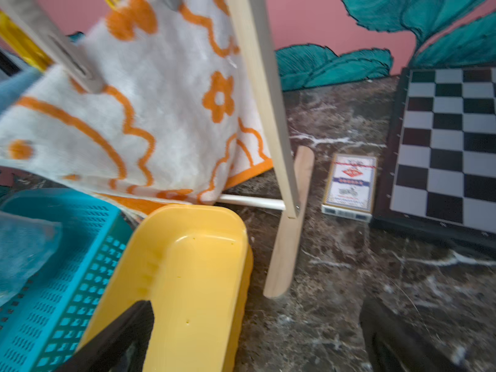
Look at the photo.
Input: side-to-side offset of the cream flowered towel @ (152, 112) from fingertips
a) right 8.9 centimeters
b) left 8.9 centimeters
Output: b
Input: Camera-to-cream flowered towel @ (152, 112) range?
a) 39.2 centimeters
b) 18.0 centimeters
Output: b
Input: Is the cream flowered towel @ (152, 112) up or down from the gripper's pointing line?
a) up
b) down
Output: a
